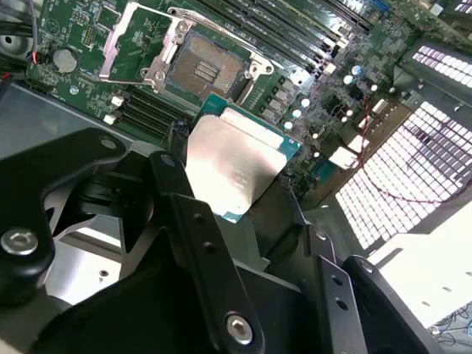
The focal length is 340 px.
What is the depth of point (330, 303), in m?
0.081
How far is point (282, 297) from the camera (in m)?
0.086
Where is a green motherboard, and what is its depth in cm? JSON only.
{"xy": [136, 55], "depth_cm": 29.1}
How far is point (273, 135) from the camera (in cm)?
15.2
